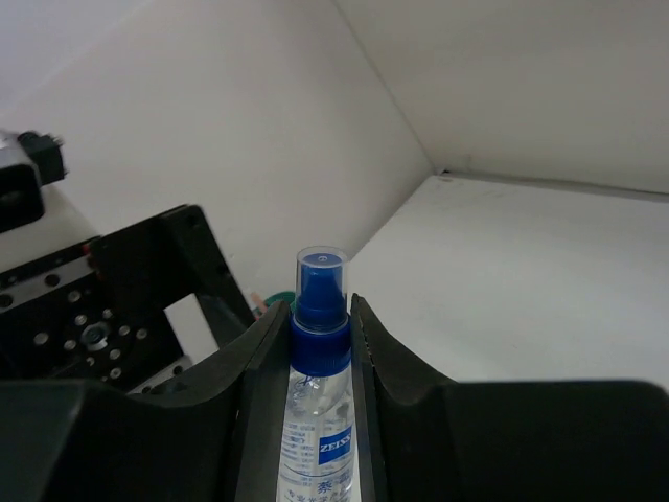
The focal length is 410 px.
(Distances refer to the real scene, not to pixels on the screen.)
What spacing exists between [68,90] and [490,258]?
67.1 cm

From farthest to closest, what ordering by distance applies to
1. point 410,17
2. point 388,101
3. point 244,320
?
1. point 388,101
2. point 410,17
3. point 244,320

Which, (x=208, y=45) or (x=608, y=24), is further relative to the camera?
(x=208, y=45)

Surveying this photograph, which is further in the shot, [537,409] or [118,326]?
[118,326]

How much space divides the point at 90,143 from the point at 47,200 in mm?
492

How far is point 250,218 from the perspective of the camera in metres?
0.76

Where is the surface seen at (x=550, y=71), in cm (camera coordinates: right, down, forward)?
(28.5, -24.3, 54.5)

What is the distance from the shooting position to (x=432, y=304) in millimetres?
638

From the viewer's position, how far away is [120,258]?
0.21 metres

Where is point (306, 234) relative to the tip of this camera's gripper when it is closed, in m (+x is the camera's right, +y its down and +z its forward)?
(-0.054, -0.057, 0.674)

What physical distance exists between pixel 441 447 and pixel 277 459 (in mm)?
88

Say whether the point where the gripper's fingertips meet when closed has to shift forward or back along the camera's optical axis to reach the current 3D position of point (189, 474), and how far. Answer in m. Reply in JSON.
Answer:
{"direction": "back", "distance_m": 0.094}

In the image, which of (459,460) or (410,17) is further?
(410,17)

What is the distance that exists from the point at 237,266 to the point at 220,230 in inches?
2.94

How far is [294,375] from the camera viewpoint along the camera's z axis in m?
0.14

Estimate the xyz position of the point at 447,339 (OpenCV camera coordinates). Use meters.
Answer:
(0.155, 0.119, 0.576)

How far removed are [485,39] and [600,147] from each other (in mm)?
223

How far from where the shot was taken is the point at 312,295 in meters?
0.13

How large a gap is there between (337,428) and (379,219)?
30.28 inches

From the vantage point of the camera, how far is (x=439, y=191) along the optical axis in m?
0.84

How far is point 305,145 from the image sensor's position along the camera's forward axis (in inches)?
30.82

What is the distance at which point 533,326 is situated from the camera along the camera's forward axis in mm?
516

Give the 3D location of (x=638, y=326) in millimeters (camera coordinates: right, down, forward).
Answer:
(330, 80, 446)

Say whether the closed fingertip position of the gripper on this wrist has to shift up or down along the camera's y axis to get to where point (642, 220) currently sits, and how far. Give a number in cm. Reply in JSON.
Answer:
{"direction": "up", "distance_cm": 6.3}

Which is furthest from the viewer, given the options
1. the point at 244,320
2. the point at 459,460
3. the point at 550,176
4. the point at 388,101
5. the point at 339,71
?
the point at 388,101

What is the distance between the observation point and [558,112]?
58.3 centimetres

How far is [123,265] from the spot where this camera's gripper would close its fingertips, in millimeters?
127
